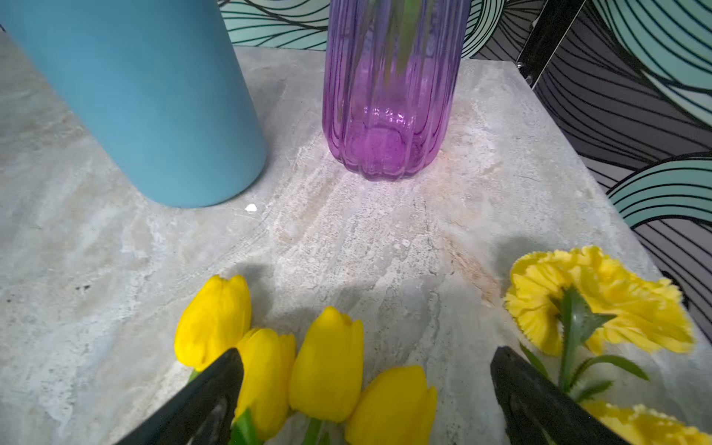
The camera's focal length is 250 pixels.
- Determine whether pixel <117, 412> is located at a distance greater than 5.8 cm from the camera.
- yes
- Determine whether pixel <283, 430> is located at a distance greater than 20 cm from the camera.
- no
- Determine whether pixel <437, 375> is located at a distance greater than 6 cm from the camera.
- yes
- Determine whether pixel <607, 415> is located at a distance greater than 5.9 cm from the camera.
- yes
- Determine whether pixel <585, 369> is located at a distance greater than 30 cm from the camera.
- no
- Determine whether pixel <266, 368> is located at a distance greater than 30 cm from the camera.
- no
